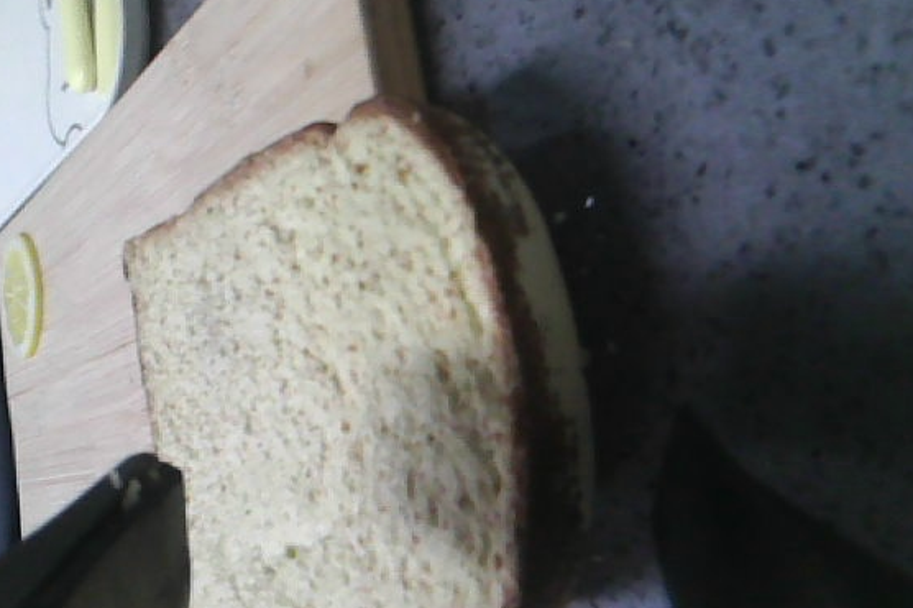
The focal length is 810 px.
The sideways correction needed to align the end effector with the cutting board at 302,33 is 27 millimeters to the left.
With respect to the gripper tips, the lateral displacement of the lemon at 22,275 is 179 millimeters to the left.
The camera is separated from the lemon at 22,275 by 375 millimeters.
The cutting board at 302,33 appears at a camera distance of 198 millimeters.
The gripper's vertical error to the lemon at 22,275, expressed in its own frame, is 57 millimeters down.
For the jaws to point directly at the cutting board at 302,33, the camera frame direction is up.
